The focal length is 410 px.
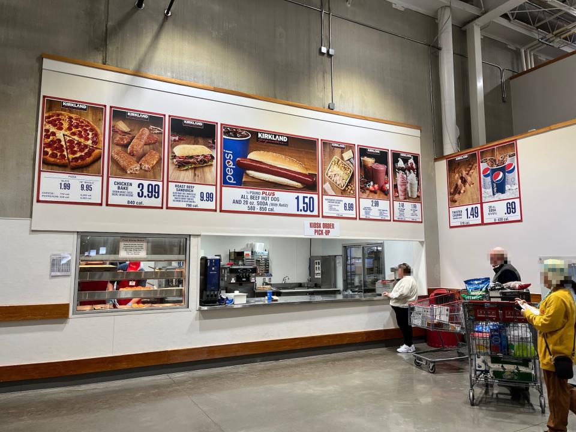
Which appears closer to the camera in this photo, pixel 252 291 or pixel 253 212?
pixel 253 212

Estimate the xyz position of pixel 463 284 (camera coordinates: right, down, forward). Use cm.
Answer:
(337, 131, 778)

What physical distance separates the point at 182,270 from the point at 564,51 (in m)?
11.4

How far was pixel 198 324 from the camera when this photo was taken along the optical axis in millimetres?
5805

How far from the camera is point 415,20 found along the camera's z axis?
8586 millimetres

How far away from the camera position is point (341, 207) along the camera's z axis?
7.27 meters

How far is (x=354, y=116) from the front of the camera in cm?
758

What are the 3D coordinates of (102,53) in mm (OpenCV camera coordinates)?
(-2586, -2260, 5648)

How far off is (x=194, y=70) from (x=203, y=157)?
1.39 m

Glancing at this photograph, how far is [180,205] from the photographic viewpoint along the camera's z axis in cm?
586

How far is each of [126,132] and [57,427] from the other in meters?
3.65

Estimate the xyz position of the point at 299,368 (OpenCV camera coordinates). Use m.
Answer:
(0.17, 2.21, 5.88)

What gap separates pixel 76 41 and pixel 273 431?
5.43 meters

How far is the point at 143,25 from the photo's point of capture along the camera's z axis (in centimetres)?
594

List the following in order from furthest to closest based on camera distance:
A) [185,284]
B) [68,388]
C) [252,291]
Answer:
[252,291] > [185,284] > [68,388]

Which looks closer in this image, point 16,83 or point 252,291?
point 16,83

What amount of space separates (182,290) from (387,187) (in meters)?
4.27

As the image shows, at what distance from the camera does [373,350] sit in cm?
712

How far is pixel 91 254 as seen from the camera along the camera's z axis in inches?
212

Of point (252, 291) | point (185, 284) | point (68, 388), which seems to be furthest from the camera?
point (252, 291)

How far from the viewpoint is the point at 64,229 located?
5156 millimetres

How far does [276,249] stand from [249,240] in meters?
0.80

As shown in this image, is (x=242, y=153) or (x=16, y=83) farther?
(x=242, y=153)
